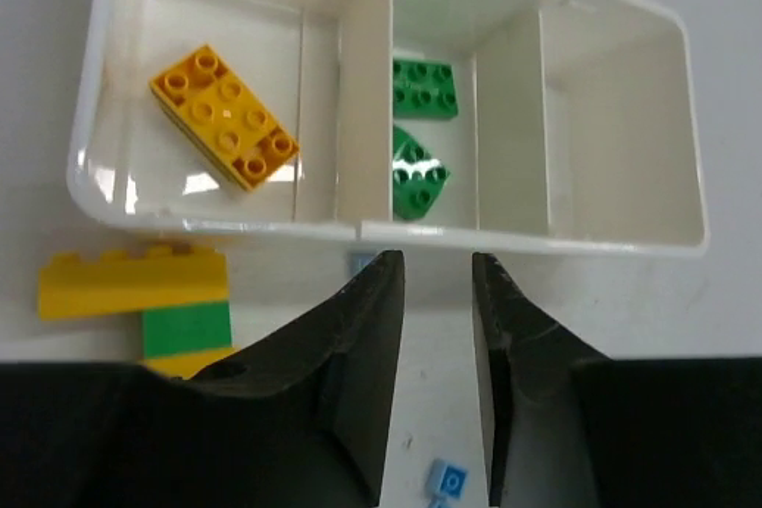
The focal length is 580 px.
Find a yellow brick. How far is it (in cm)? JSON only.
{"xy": [197, 90], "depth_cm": 25.3}
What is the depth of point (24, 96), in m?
0.233
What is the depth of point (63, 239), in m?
0.232
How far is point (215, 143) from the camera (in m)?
0.249
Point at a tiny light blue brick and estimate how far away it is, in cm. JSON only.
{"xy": [446, 477], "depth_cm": 29.2}
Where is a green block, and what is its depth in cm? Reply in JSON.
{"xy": [186, 327], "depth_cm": 22.2}
